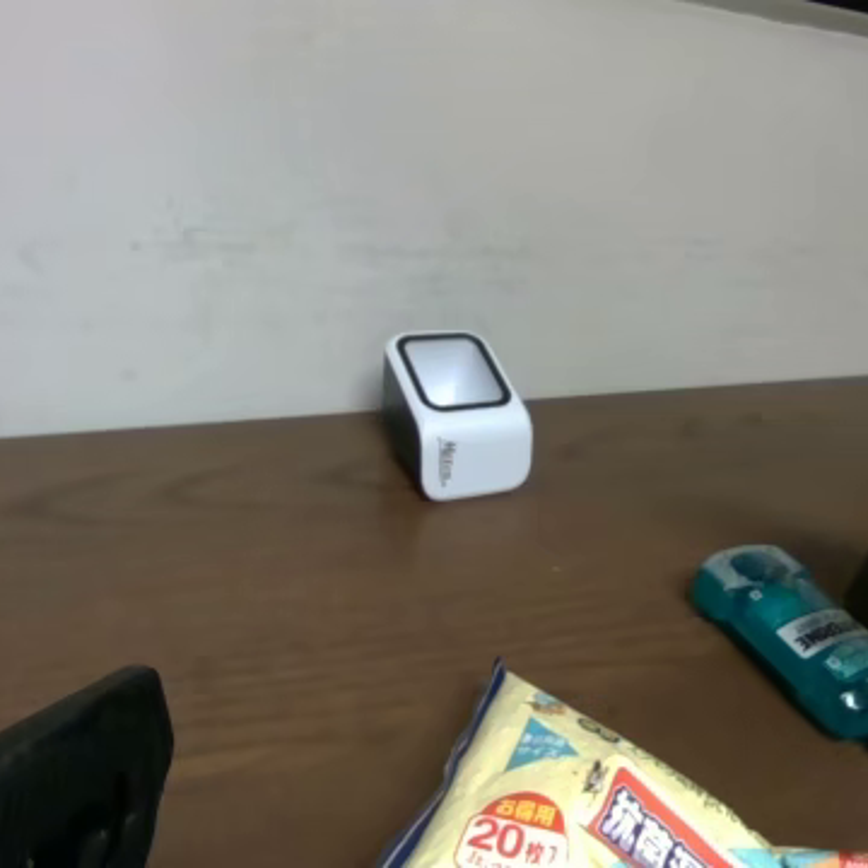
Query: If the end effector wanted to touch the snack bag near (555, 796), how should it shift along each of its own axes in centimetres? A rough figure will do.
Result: right: 1 centimetre, down: 18 centimetres, forward: 13 centimetres
